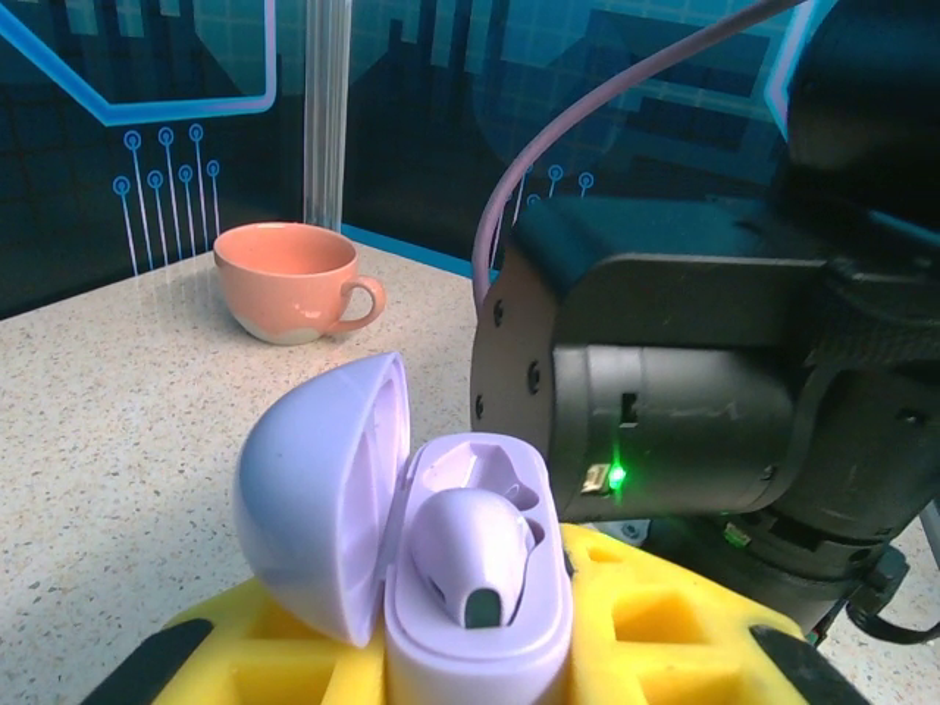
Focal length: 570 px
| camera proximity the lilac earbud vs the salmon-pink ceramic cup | the lilac earbud |
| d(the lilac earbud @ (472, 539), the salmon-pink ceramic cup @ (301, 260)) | 0.506 m |
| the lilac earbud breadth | 0.014 m |
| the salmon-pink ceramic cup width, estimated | 0.109 m |
